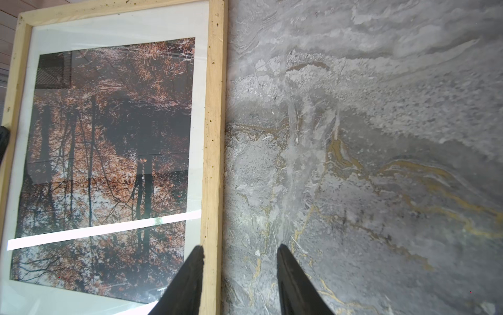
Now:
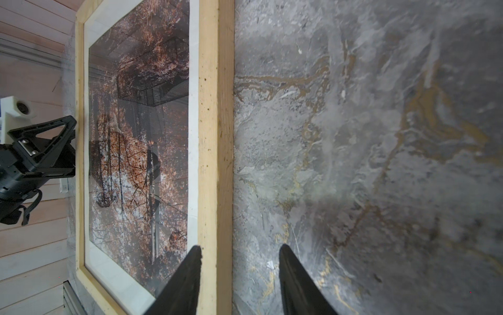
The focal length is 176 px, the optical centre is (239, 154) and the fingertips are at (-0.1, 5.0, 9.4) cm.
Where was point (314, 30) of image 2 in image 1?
[280, 101]
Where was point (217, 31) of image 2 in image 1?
[221, 94]
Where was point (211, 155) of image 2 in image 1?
[214, 170]
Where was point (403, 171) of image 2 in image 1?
[328, 184]
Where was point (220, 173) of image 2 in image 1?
[221, 182]
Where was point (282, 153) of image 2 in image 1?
[263, 175]
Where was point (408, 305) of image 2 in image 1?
[336, 265]
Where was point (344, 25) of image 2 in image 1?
[296, 101]
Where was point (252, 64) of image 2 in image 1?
[245, 117]
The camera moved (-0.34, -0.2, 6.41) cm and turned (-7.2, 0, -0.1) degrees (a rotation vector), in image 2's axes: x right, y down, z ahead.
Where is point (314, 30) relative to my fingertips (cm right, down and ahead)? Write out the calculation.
Same point in image 1: (280, 101)
Lens distortion: small
With the camera's turn undone = (280, 101) rotated by (7.2, 0, 0.1) degrees = (282, 76)
Disparity in y = 76 - 30 = 46 px
Pixels from centre = 76 - 154 = -78 px
Depth = (focal length * move down - pixels from centre * move ahead) / disparity = (176 * (-0.2) - (-78) * 6.41) / 46 = (-35.2 - (-499.98)) / 46 = 464.78 / 46 = 10.1 cm
Right of the camera: about 4.3 cm
Down from the camera: about -6.7 cm
From the fingertips = (right, down, depth) - fingertips = (4.3, -6.7, 10.1) - (-0.1, 5.0, 9.4) = (4.4, -11.7, 0.7) cm
Between the fingers? no
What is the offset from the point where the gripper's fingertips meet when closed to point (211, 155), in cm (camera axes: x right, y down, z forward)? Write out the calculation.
Same point in image 1: (214, 170)
Lens distortion: small
With the camera's turn undone = (214, 170) rotated by (7.2, 0, 0.1) degrees = (214, 148)
Disparity in y = 148 - 155 = -7 px, too small to triangulate
Depth: about 12.9 cm
Right of the camera = (x - centre x) * depth / focal length = (211 - 239) * 12.9 / 176 = -2.1 cm
Down from the camera = (y - centre y) * depth / focal length = (155 - 154) * 12.9 / 176 = 0.1 cm
From the fingertips = (right, down, depth) - fingertips = (-2.1, 0.1, 12.9) - (-0.1, 5.0, 9.4) = (-2.0, -4.9, 3.5) cm
Between the fingers? no
